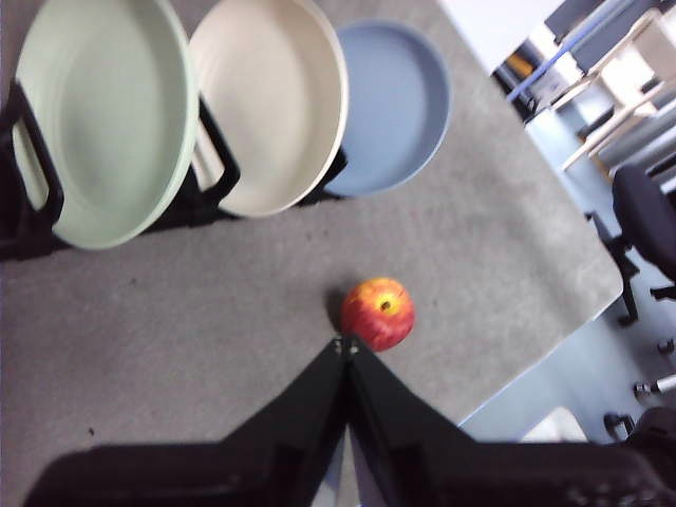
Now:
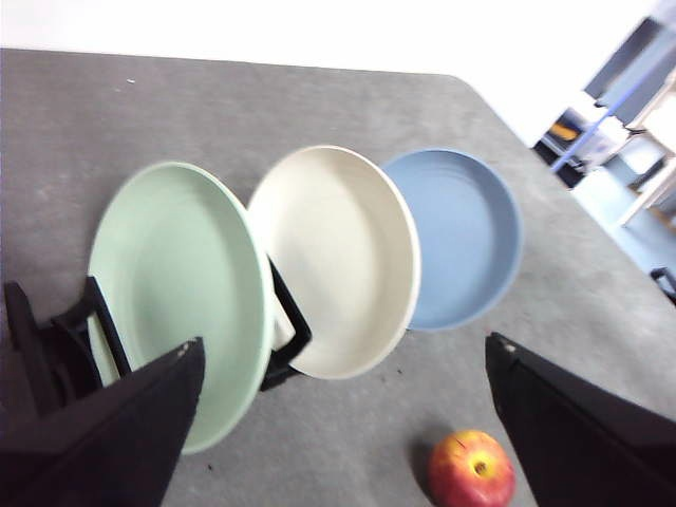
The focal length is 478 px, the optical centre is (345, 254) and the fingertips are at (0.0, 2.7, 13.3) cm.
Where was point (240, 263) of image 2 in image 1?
[166, 76]
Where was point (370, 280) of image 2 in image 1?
[300, 130]
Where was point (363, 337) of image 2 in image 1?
[289, 184]
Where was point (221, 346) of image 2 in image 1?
[144, 160]
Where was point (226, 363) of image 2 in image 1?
[145, 177]
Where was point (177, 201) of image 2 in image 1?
[109, 13]
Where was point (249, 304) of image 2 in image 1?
[172, 119]
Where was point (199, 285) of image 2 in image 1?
[127, 100]
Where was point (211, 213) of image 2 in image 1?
[142, 26]
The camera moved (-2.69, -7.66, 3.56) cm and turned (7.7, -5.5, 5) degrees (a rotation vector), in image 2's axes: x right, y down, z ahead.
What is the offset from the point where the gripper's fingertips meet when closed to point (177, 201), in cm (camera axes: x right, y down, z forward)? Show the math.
Match in image 1: (109, 13)
Lens distortion: small
With the camera's turn undone = (109, 13) rotated by (-7.7, 5.5, -5) degrees = (159, 114)
Shift in y = 114 − 201 = -87 px
Pixels from centre = 114 − 254 = -140 px
Depth = (focal length × move down − pixels from centre × move ahead) ÷ shift = (478 × (-7.66) − (-140) × 3.56) ÷ (-87) = (-3661.48 − (-498.4)) ÷ (-87) = -3163.08 ÷ (-87) = 36.4 cm
Right of the camera = (x − centre x) × depth ÷ focal length = (177 − 345) × 36.4 ÷ 478 = -12.8 cm
Down from the camera = (y − centre y) × depth ÷ focal length = (201 − 254) × 36.4 ÷ 478 = -4.0 cm
Offset = (right, down, depth) − fingertips = (-12.8, -4.0, 36.4) − (0.0, 2.7, 13.3) = (-12.8, -6.7, 23.1) cm
Between the fingers? no
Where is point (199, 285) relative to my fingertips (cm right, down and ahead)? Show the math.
Match in image 1: (127, 100)
Lens distortion: small
With the camera's turn undone = (127, 100) rotated by (-7.7, 5.5, -5) degrees = (177, 189)
Shift in y = 189 − 285 = -96 px
Pixels from centre = 189 − 254 = -65 px
Depth = (focal length × move down − pixels from centre × move ahead) ÷ shift = (478 × (-7.66) − (-65) × 3.56) ÷ (-96) = (-3661.48 − (-231.4)) ÷ (-96) = -3430.08 ÷ (-96) = 35.7 cm
Right of the camera = (x − centre x) × depth ÷ focal length = (199 − 345) × 35.7 ÷ 478 = -10.9 cm
Down from the camera = (y − centre y) × depth ÷ focal length = (285 − 254) × 35.7 ÷ 478 = 2.3 cm
Offset = (right, down, depth) − fingertips = (-10.9, 2.3, 35.7) − (0.0, 2.7, 13.3) = (-10.9, -0.4, 22.4) cm
Between the fingers? no
